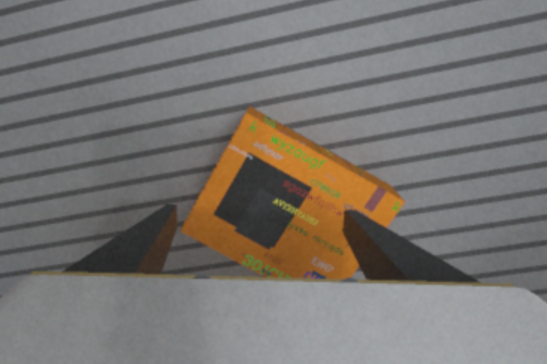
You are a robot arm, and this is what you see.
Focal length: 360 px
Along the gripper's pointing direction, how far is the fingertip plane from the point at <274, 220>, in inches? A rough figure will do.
That'd be 3 in.
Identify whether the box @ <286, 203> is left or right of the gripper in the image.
It's right for the box @ <286, 203>.
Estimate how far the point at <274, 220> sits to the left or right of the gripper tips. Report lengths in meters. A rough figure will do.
0.01 m to the right or so.
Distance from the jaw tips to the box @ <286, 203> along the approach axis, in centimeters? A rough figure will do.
7 cm in the pointing direction.
